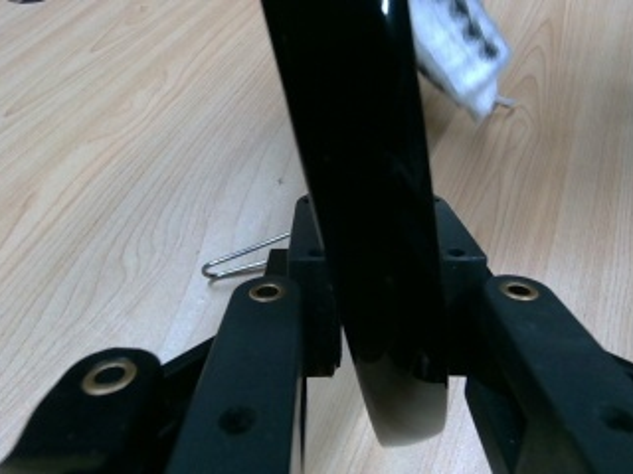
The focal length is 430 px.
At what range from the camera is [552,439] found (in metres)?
0.052

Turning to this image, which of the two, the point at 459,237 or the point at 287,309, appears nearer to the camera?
the point at 287,309

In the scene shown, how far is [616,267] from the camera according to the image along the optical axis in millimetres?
218

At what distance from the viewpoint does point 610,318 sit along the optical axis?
203 millimetres

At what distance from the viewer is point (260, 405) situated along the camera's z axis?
2.14 inches

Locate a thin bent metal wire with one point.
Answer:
(234,257)

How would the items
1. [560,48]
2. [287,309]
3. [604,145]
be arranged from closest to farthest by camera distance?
[287,309] < [604,145] < [560,48]

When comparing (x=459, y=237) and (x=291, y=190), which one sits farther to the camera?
(x=291, y=190)

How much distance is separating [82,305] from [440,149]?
21.5 cm

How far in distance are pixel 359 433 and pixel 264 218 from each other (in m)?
0.119

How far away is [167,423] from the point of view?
6.5 centimetres

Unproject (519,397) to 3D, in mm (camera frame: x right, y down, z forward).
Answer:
(29, 23, 61)

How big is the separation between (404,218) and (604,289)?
0.668 feet

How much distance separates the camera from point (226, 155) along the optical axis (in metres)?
0.261

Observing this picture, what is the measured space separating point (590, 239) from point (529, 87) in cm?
12.8

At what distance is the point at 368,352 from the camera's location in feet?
0.244

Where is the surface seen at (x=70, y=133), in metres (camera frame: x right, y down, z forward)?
(-0.151, -0.064, 0.271)

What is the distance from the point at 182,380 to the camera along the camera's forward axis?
0.232 feet
